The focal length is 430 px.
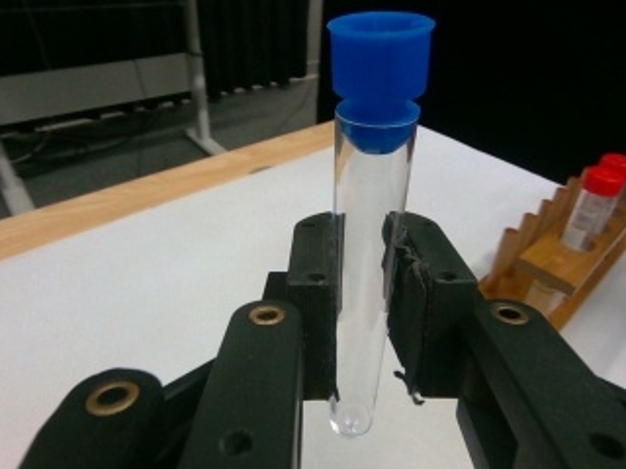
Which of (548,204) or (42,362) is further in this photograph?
(548,204)

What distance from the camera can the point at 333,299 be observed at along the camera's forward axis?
8.0cm

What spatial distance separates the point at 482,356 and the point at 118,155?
1.984 m

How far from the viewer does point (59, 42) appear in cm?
163.8

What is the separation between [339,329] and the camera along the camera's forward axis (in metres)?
0.088

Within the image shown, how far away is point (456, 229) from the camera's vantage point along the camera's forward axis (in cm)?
42.1

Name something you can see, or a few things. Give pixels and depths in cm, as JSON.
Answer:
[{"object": "tube", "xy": [376, 196], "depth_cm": 6.9}]

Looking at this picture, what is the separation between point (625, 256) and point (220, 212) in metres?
0.396

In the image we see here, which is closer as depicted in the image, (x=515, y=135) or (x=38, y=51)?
(x=515, y=135)

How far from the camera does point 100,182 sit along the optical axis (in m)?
1.634

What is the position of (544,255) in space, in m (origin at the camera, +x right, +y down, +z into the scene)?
(0.142, 0.013, 0.256)

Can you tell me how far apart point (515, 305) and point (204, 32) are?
7.806ft

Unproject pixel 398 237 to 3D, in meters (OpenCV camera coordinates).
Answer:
(0.016, 0.001, 0.078)

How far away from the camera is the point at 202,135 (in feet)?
6.160

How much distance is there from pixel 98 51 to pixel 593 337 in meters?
1.979

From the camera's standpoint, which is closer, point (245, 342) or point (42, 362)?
point (245, 342)

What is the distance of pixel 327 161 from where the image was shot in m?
0.525

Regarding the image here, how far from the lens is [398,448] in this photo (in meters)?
0.243
